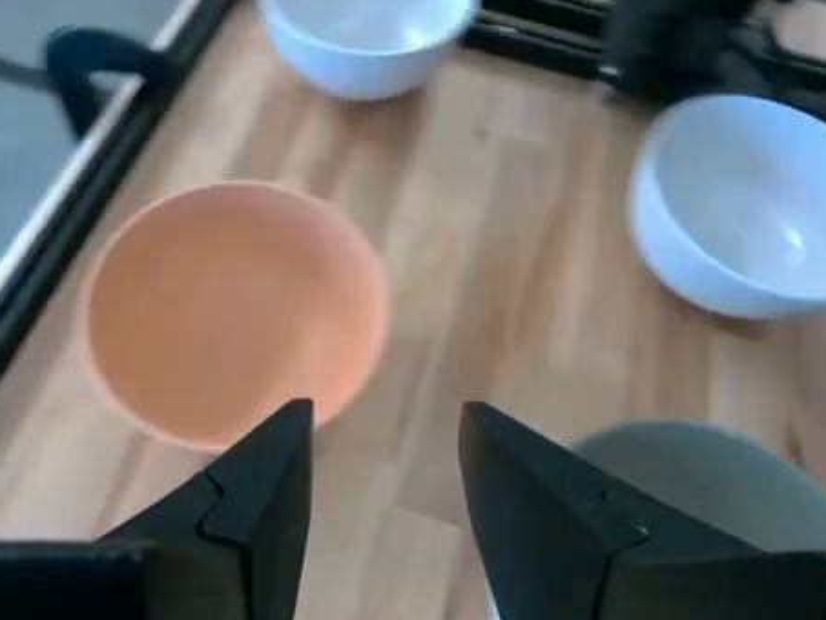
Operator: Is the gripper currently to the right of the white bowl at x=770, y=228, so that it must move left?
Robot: No
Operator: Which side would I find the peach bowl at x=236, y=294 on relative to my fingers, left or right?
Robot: Left
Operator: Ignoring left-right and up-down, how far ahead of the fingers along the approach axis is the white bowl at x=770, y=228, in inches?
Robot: Approximately 12.2 inches
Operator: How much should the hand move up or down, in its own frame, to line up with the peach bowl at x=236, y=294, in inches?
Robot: Down: 1.9 inches
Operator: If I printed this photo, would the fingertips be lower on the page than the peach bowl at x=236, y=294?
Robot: Yes
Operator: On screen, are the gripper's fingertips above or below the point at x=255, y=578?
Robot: Above
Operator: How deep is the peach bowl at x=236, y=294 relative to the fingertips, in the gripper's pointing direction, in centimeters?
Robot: Approximately 24.9 centimeters
